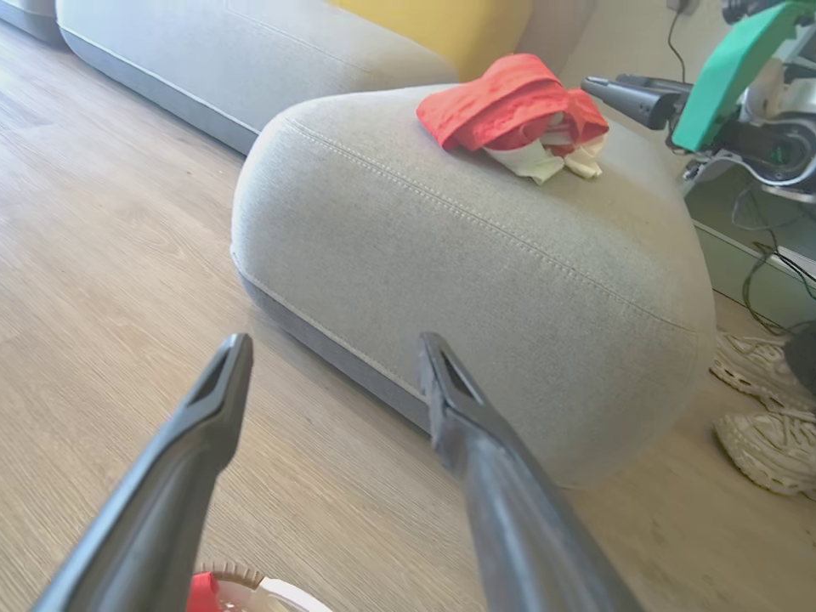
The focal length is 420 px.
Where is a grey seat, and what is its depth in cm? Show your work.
Pixel: (451, 246)
Opposite edges: (247, 158), (712, 357)
Apparent size = √((712 − 247)² + (357 − 158)²) = 506 px
True size ≈ 54.2 cm
Distance from the camera = focal length × true size ÷ apparent size = 420 × 54.2 ÷ 506 = 45.0 cm
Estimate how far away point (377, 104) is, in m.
0.526
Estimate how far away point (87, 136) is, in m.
0.987
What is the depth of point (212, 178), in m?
0.999
